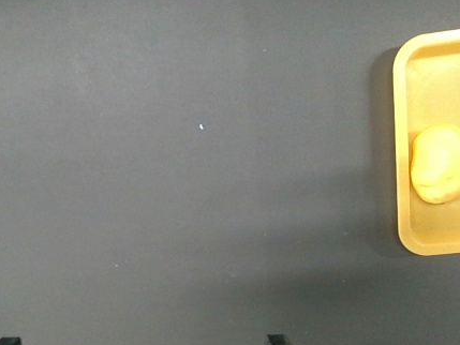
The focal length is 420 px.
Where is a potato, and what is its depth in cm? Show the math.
Location: (442, 164)
Edges: (442, 123), (442, 203)
Size in pixels = 203 - 123 = 80 px
True size ~ 9.2 cm
Distance from the camera = focal length * true size / size in pixels = 420 * 9.2 / 80 = 48.3 cm
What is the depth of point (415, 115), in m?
0.51
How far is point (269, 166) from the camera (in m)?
0.53
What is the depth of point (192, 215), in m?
0.55
